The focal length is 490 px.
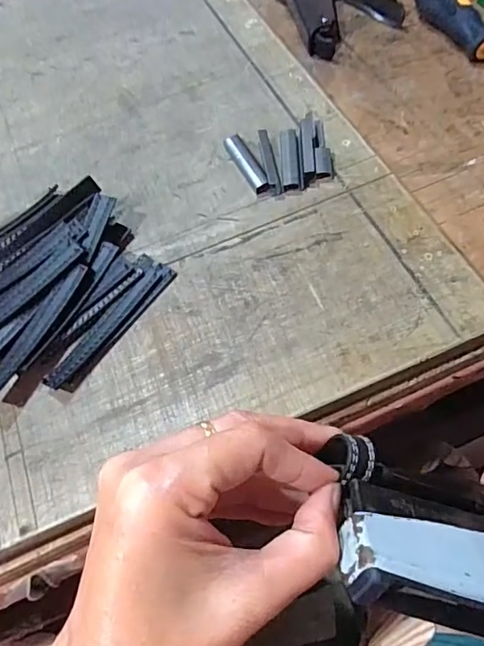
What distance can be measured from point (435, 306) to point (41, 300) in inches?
9.05

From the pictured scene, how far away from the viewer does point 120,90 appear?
404 millimetres

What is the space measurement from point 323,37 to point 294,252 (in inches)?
9.33

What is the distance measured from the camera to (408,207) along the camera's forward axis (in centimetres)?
31.9

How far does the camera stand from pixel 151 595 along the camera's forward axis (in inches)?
6.04

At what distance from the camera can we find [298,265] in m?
0.30

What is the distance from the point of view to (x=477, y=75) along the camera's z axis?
1.352 feet

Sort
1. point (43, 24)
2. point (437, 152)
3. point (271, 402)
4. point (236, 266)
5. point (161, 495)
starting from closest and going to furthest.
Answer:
point (161, 495), point (271, 402), point (236, 266), point (437, 152), point (43, 24)

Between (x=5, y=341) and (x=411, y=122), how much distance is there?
338 mm

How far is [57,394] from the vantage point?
0.27 m

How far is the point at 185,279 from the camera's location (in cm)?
30.6

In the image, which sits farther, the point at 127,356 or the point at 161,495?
the point at 127,356

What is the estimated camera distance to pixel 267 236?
1.042 feet

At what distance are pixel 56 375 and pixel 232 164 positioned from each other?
0.19 meters

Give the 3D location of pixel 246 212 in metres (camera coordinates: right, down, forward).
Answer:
(0.003, -0.074, 0.329)

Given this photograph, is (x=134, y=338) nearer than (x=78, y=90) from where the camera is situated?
Yes

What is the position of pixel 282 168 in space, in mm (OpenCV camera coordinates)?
(28, -106, 336)

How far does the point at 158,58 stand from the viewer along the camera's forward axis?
42.1 centimetres

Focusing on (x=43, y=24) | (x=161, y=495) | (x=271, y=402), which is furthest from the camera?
(x=43, y=24)

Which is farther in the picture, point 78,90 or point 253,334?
point 78,90

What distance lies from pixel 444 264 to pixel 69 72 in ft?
1.15

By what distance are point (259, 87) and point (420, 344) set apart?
0.25 meters

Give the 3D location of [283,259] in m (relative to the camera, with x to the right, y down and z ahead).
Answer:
(0.026, -0.040, 0.308)
